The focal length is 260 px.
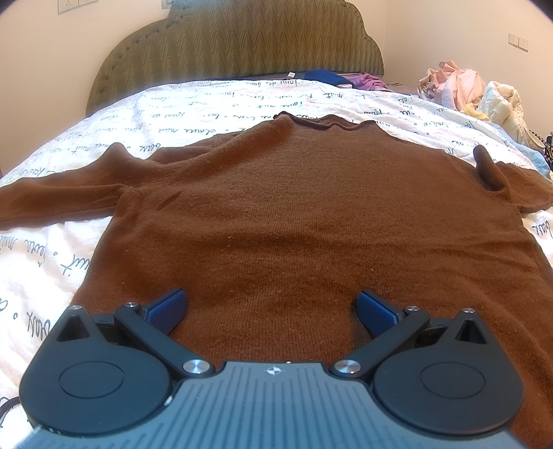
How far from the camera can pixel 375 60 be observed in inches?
66.40

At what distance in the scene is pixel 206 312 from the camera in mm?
125

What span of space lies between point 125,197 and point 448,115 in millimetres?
656

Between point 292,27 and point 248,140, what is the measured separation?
4.407 feet

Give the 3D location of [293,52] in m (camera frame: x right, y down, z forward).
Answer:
(0.113, -1.009, 1.211)

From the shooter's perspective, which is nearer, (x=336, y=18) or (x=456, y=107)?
(x=456, y=107)

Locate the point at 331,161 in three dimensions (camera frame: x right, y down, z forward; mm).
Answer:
(60, -72, 257)

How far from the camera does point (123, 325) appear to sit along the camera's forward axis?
7.5 centimetres

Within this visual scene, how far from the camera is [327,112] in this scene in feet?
1.331

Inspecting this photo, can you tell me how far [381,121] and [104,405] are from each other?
49.0 centimetres

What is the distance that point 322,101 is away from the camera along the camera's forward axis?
44.9 centimetres

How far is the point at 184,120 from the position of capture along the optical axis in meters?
0.363

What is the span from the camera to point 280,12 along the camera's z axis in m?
1.011

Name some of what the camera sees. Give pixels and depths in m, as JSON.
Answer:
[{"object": "padded olive headboard", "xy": [238, 41], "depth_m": 0.990}, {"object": "white duvet", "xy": [55, 262], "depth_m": 0.137}]

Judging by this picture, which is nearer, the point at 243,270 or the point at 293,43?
the point at 243,270

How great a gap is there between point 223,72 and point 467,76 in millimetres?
1085

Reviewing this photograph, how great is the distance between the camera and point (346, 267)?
150 millimetres

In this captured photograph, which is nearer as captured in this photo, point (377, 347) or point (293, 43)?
point (377, 347)
